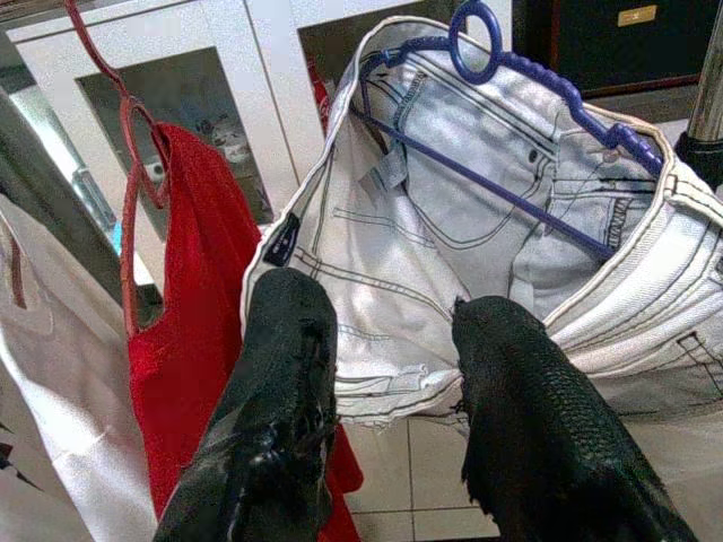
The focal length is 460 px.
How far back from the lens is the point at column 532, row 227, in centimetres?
30.9 cm.
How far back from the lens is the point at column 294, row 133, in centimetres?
75.4 cm.
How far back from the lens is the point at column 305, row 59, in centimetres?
68.8 cm.
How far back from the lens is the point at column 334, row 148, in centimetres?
32.0 cm.
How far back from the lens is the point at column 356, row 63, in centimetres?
30.8 cm.
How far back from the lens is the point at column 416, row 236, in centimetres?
38.8 cm.
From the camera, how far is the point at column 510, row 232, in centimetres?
32.2 cm.
